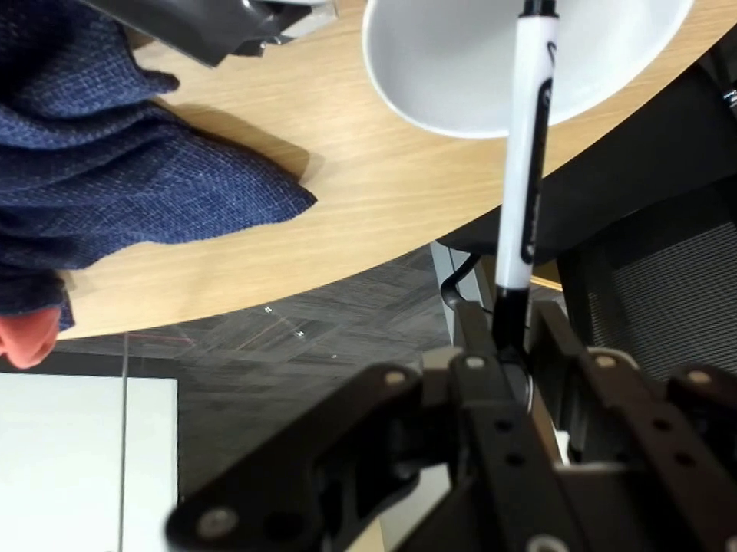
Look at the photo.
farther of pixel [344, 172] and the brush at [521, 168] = Pixel [344, 172].
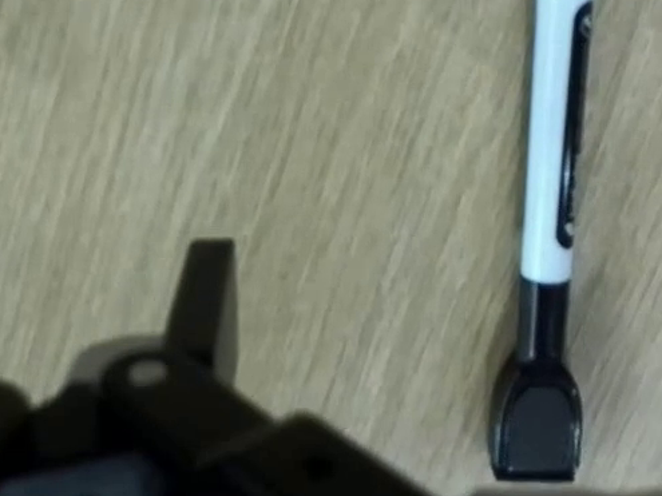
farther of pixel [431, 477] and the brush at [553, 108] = Pixel [431, 477].
